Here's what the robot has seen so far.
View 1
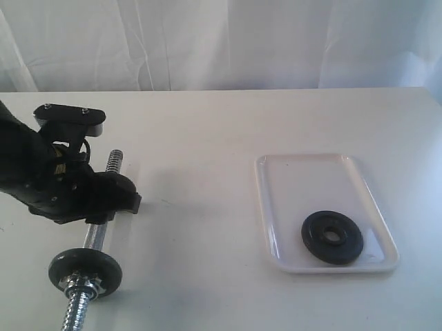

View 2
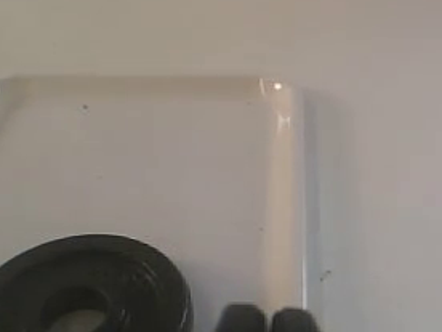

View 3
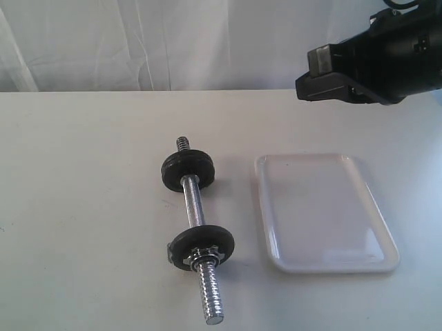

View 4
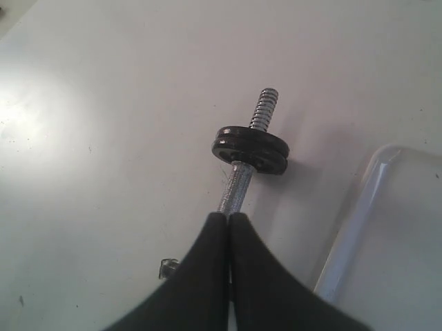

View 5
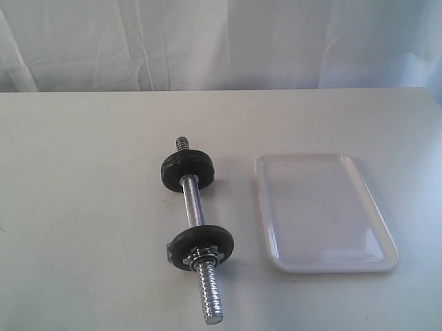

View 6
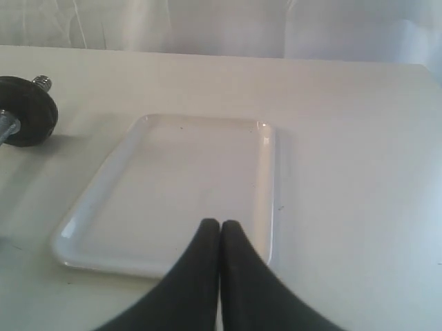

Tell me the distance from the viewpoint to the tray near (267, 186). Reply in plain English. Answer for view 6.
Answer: Along the camera's viewing axis, the tray near (267, 186) is 38.1 cm out.
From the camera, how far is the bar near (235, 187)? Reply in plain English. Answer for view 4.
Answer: Seen from the camera, the bar near (235, 187) lies at a depth of 38.0 cm.
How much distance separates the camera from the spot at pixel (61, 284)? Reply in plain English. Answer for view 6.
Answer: The spot at pixel (61, 284) lies at roughly 29.0 cm from the camera.
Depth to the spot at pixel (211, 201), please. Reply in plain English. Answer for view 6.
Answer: The camera sees the spot at pixel (211, 201) at a depth of 36.4 cm.
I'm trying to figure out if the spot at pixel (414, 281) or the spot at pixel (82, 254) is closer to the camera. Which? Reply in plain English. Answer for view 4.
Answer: Of the spot at pixel (414, 281) and the spot at pixel (82, 254), the lower depth value goes to the spot at pixel (414, 281).
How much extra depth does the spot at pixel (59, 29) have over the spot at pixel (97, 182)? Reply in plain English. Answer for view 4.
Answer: Depth-wise, the spot at pixel (59, 29) exceeds the spot at pixel (97, 182) by 29.4 cm.
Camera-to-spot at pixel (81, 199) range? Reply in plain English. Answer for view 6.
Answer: The picture puts the spot at pixel (81, 199) at a depth of 36.4 cm.
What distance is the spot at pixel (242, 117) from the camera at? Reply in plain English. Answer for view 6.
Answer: The estimated depth of the spot at pixel (242, 117) from the camera is 50.7 cm.
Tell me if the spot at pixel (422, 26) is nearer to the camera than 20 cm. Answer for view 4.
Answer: nope
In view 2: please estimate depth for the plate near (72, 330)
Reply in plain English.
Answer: The plate near (72, 330) is at a depth of 33.9 cm.
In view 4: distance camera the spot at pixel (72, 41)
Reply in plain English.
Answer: From the lens, the spot at pixel (72, 41) is about 79.1 cm away.
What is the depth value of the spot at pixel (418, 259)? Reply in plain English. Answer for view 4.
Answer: The spot at pixel (418, 259) has a depth from the camera of 35.1 cm.
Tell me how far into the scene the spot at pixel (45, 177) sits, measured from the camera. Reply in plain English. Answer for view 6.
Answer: The camera is separated from the spot at pixel (45, 177) by 40.4 cm.
